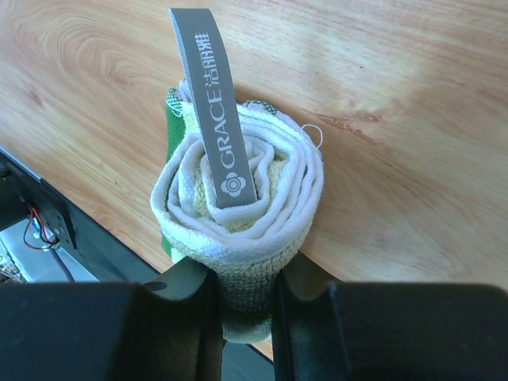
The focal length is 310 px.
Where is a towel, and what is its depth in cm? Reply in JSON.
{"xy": [246, 242], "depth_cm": 8.9}
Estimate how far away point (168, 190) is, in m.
0.106
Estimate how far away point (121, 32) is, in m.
0.155
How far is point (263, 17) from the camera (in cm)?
10.9
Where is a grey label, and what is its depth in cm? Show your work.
Location: (202, 49)
Edges: (195, 110), (235, 100)
Size in the image = sqrt((235 - 195)**2 + (110 - 100)**2) = 41 px
Actual size ~ 1.2 cm
Distance from the camera = focal length * actual size / size in the image = 310 * 1.2 / 41 = 9.1 cm
